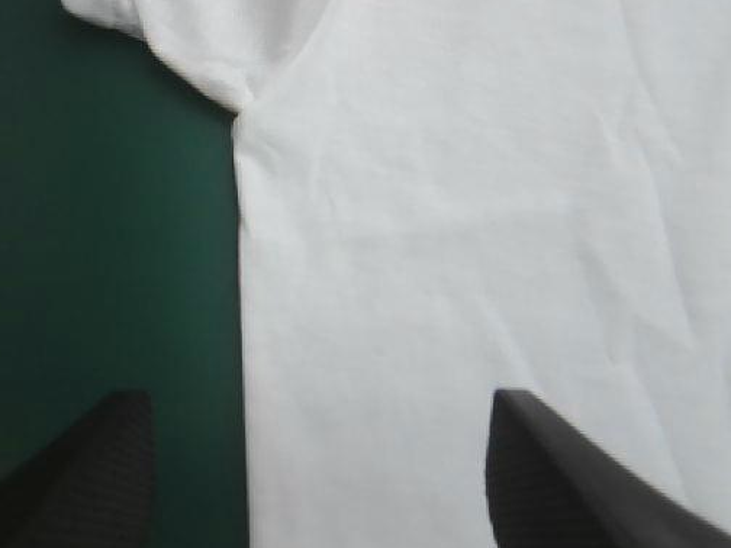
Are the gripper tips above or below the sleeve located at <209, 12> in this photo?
The gripper tips appear below the sleeve located at <209, 12> in the photo.
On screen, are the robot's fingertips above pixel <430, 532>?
Yes.
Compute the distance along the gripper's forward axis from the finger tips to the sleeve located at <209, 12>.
Still 12.3 cm.
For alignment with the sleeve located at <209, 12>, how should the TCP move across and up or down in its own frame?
Shift 3.3 cm left and 6.3 cm up.
